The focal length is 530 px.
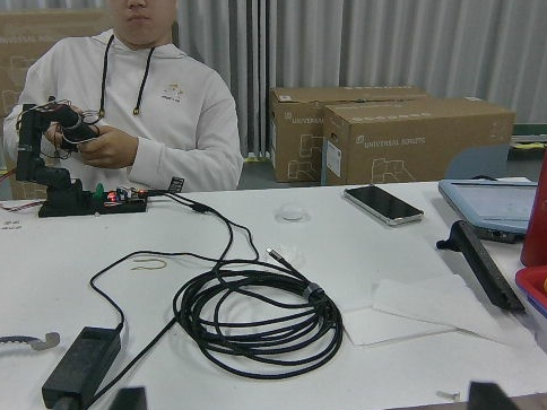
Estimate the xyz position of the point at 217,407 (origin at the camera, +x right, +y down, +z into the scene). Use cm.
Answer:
(-6.0, 21.8, 56.5)

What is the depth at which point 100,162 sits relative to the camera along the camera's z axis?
1.180 metres

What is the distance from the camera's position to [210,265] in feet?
2.716

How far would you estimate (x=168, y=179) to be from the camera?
4.120ft

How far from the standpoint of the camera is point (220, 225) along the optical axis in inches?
37.59

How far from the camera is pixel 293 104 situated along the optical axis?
2929 millimetres

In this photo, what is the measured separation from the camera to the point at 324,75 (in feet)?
10.804

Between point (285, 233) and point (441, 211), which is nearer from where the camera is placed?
point (285, 233)

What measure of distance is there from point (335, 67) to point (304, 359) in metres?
2.871

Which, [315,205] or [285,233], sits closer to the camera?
[285,233]

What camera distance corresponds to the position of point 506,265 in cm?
83.2

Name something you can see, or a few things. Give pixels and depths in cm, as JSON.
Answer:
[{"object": "white desk", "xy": [275, 308], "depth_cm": 71.9}, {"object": "operator", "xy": [145, 105], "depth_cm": 129.2}]

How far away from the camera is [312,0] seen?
3.108m

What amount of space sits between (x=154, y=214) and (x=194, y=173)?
0.300m

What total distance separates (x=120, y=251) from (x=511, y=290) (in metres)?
0.597

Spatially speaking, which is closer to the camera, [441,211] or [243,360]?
[243,360]

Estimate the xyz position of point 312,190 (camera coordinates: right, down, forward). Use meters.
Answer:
(0.082, -0.031, 1.110)

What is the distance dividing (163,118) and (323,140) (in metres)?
1.730
